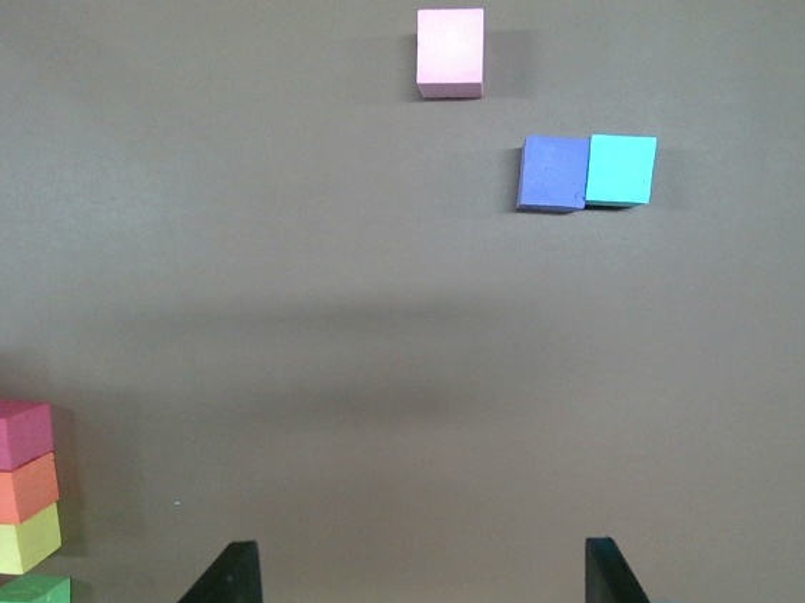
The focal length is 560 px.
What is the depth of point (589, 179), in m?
0.501
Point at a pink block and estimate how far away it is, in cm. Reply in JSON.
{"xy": [26, 439], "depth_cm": 60.9}
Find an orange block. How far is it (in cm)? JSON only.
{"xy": [26, 486], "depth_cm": 61.1}
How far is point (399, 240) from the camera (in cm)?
58.4
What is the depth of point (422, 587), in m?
0.663
